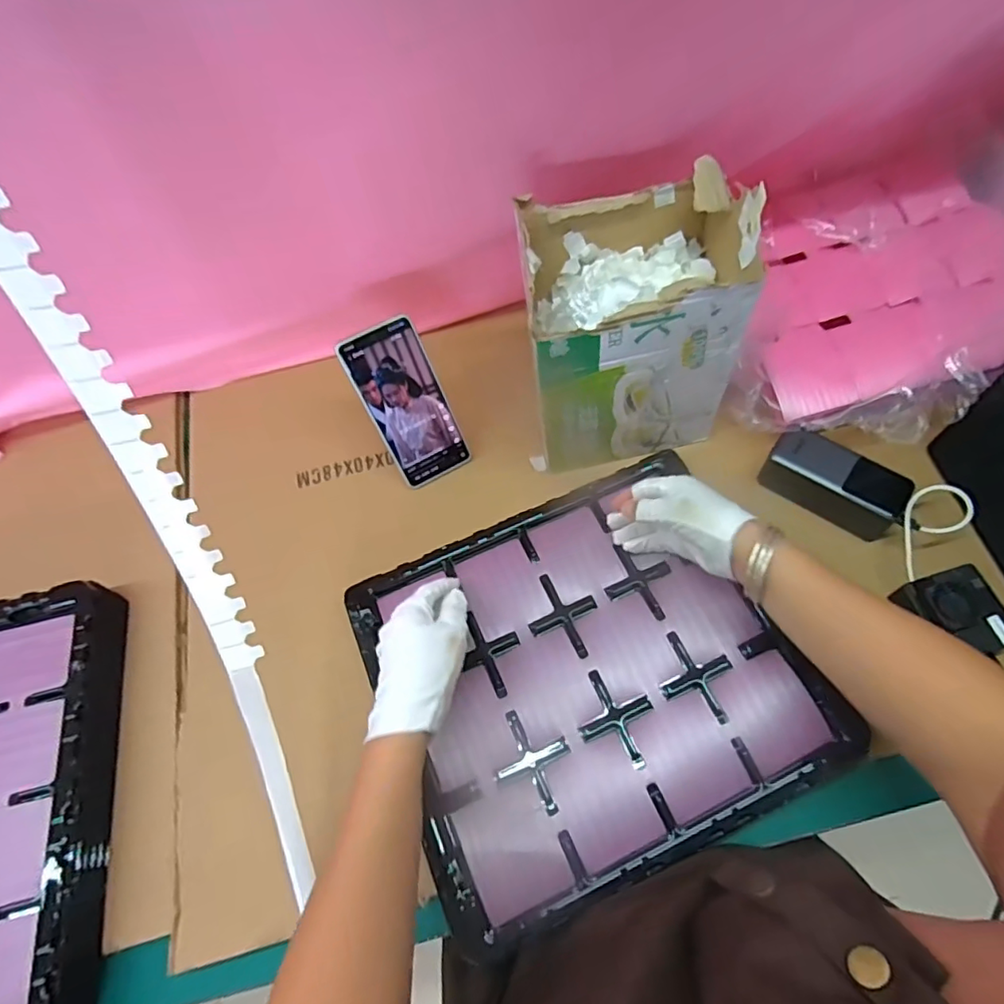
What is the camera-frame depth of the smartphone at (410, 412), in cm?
58.2
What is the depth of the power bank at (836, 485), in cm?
56.9
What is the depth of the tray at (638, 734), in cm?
51.6
